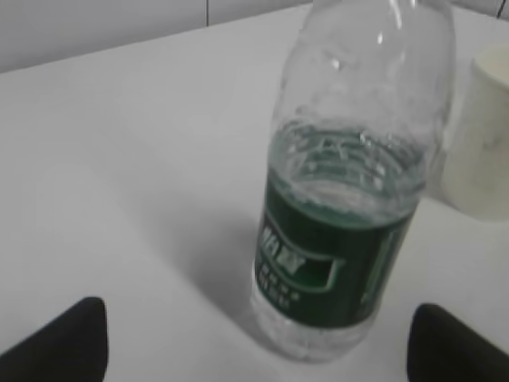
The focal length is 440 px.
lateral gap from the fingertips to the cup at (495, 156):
133 mm to the right.
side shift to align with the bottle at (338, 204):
24 mm to the right.
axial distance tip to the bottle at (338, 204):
29 mm.
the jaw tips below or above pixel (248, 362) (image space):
Above.
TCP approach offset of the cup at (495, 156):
147 mm.
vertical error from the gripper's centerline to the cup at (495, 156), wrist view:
6 mm up.
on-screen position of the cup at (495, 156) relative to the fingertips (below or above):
Above.
